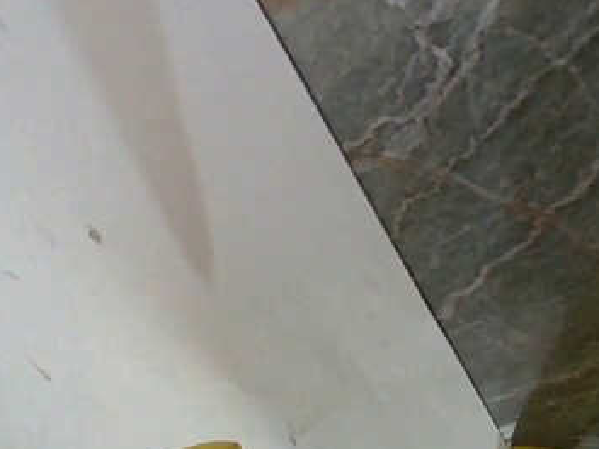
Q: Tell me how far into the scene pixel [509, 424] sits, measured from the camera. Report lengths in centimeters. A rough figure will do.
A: 8 cm
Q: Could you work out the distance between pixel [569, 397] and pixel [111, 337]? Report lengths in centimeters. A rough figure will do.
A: 7 cm
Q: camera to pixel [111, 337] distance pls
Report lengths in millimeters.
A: 106 mm
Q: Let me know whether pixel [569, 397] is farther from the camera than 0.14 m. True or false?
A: false
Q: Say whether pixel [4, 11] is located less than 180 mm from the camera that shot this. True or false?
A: true
